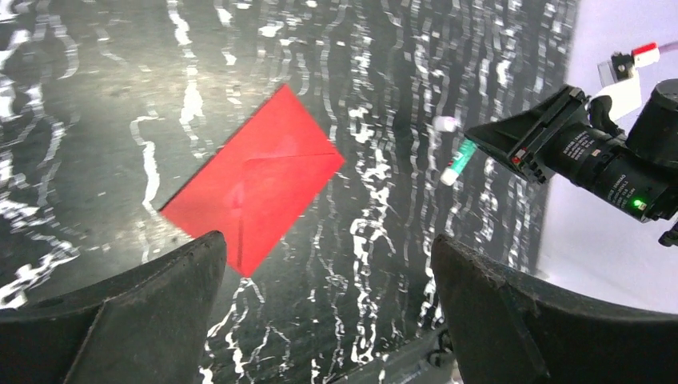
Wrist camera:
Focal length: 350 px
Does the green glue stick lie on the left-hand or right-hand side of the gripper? right
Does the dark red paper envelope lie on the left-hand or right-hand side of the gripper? left
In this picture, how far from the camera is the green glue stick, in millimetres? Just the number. 449
